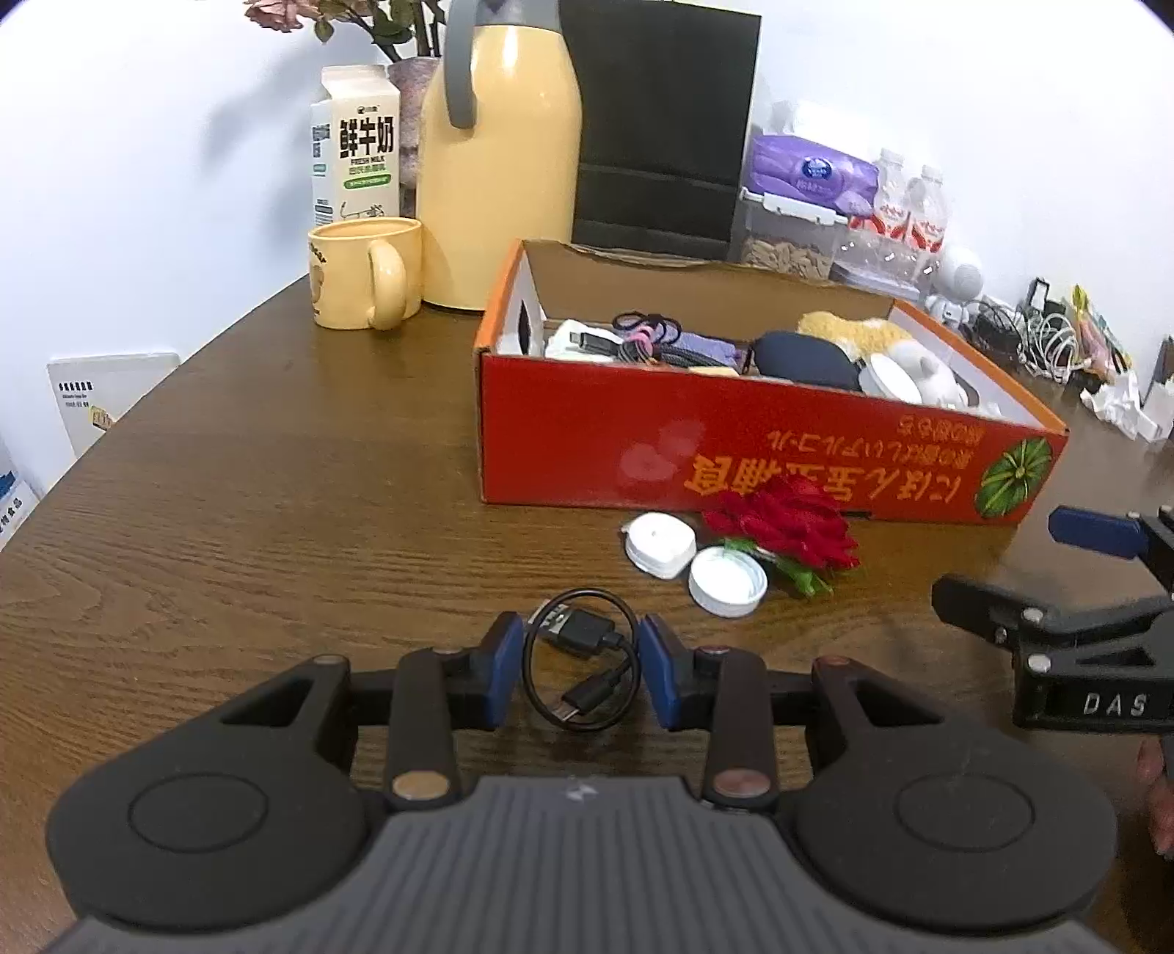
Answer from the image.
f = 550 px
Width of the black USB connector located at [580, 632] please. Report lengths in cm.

1.5 centimetres

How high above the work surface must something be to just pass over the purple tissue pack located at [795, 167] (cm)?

17.6 centimetres

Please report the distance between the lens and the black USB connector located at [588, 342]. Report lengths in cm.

33.3 centimetres

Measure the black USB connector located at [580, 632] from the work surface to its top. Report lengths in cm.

1.9 centimetres

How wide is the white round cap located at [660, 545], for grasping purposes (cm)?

2.9 centimetres

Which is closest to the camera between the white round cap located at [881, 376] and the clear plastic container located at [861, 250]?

the white round cap

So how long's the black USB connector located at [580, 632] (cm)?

2.3 centimetres

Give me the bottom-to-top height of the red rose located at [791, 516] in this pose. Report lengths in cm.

3.3 centimetres

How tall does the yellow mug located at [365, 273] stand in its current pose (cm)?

7.5 centimetres

